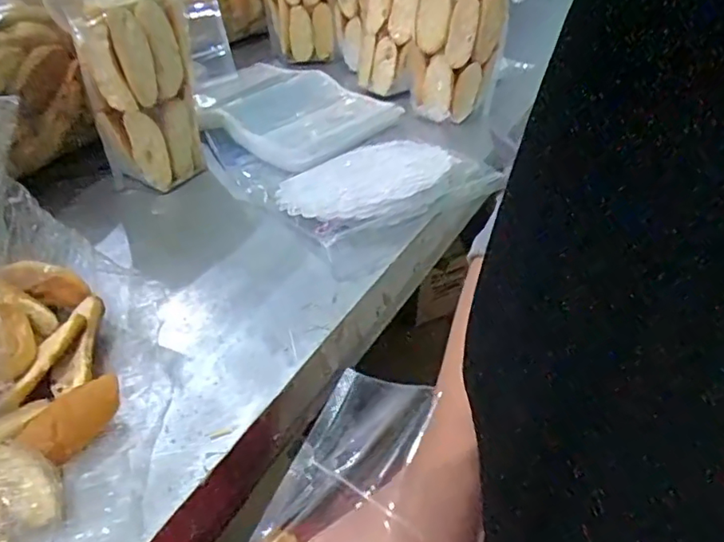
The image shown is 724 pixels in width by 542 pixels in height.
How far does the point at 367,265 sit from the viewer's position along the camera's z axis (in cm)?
54.6

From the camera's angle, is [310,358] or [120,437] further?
[310,358]

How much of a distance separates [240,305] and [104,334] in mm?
113

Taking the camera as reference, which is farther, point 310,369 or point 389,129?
point 389,129

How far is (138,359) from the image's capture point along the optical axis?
42.7cm

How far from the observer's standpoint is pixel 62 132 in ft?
2.020

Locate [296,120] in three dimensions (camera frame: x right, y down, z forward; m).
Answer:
(-0.086, -0.197, 0.728)

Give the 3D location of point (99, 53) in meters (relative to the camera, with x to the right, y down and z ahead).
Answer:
(-0.259, -0.215, 0.543)

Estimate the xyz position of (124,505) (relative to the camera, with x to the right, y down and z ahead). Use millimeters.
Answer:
(-145, 144, 338)

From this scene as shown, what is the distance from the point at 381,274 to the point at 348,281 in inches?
1.34

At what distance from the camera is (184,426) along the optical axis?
390 mm

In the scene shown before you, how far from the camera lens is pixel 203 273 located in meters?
0.527

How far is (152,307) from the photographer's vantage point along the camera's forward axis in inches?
18.44

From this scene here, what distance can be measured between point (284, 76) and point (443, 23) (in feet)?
0.839

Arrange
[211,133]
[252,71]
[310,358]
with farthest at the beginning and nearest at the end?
1. [252,71]
2. [211,133]
3. [310,358]

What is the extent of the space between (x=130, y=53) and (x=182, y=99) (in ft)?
0.248

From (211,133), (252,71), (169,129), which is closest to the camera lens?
(169,129)

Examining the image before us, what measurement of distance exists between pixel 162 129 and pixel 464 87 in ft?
1.316

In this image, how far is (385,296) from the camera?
21.93 inches

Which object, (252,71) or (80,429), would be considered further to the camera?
(252,71)

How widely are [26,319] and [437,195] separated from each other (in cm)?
40.4

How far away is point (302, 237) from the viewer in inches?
22.39

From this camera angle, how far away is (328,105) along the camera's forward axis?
2.543 feet
